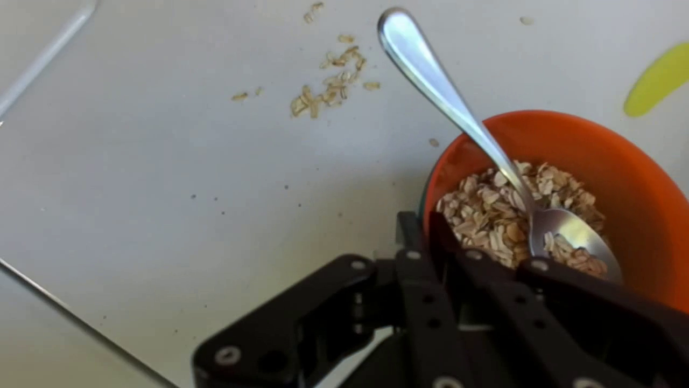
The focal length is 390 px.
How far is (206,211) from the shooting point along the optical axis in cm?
23.6

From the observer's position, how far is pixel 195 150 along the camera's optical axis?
0.25 metres

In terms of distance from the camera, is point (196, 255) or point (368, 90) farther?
point (368, 90)

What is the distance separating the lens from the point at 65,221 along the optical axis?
0.24 metres

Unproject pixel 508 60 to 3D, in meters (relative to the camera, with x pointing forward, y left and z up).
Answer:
(0.258, -0.105, 0.088)

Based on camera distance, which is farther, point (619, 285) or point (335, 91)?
point (335, 91)

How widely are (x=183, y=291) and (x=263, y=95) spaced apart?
0.13 m

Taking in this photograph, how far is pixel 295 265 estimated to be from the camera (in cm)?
22.4

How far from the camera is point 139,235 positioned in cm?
23.5

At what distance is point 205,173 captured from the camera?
0.799ft

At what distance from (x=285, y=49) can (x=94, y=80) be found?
0.433 ft

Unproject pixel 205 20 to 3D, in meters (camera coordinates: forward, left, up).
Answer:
(0.278, 0.100, 0.123)

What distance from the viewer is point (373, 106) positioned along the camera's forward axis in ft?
0.82

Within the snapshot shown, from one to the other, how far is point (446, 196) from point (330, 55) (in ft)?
0.42

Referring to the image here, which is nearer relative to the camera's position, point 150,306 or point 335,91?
point 150,306

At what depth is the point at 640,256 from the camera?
0.592 ft

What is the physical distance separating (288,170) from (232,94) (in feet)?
0.22
